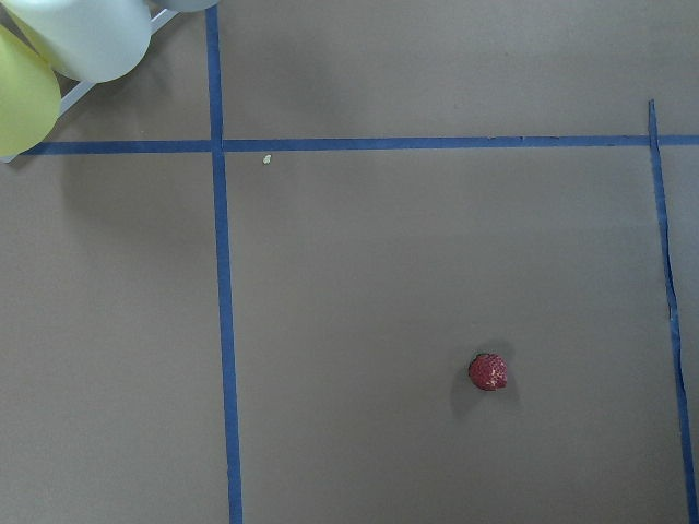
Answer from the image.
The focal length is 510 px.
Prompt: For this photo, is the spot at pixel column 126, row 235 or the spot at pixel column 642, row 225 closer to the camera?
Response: the spot at pixel column 126, row 235

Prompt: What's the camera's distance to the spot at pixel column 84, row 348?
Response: 38.4 centimetres

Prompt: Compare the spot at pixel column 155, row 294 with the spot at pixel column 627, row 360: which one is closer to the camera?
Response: the spot at pixel column 155, row 294

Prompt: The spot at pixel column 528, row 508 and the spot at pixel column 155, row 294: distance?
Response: 35.6 centimetres

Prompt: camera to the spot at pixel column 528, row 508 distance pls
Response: 43.2 centimetres

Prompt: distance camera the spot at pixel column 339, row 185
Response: 42.6 centimetres

